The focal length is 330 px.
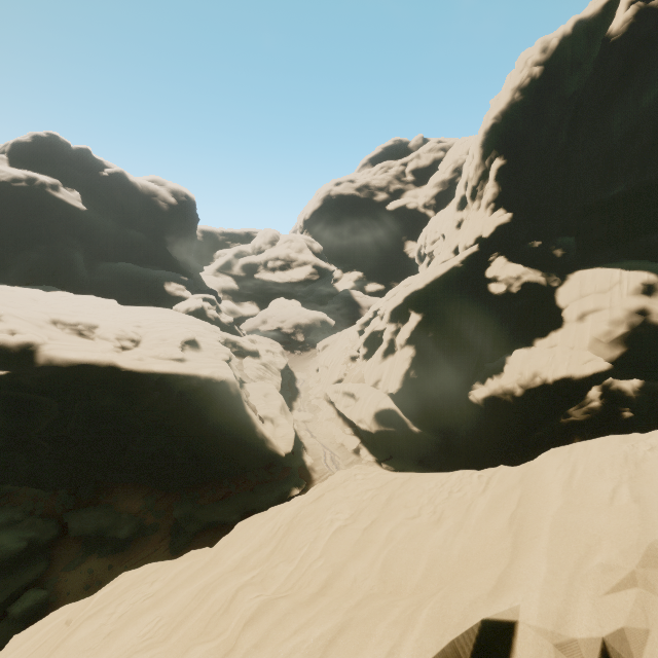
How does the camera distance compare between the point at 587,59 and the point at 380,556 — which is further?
the point at 587,59

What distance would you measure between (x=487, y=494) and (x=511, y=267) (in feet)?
88.4

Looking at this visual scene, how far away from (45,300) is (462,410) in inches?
1597

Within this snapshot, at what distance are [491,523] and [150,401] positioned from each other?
24717 mm

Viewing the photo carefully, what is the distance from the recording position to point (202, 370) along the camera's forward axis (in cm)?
2766

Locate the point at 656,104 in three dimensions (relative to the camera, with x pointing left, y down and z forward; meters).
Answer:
(-28.58, -19.61, 28.72)

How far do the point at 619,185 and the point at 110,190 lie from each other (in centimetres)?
7804

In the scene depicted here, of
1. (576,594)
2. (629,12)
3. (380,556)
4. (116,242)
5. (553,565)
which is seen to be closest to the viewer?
(576,594)

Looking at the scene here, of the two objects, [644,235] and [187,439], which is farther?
[644,235]

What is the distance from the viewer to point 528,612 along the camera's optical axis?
17.1ft

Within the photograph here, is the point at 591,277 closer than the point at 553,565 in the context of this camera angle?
No

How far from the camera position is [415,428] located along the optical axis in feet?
104

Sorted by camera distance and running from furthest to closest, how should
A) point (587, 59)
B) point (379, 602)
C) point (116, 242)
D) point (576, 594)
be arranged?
point (116, 242) > point (587, 59) > point (379, 602) > point (576, 594)

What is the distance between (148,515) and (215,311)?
32636mm

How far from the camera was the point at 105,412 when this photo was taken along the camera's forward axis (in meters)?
23.3

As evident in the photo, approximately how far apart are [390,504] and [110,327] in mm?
27287

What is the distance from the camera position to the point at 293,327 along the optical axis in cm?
6575

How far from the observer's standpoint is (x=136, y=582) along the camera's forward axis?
11.3 m

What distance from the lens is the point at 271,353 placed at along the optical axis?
49156 mm

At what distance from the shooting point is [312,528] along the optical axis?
10.9 metres

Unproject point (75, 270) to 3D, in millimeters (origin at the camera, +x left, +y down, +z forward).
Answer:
(36734, -8420, 47688)

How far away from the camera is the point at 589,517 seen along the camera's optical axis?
640cm

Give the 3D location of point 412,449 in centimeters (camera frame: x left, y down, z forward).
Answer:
(-822, 1185, 3228)
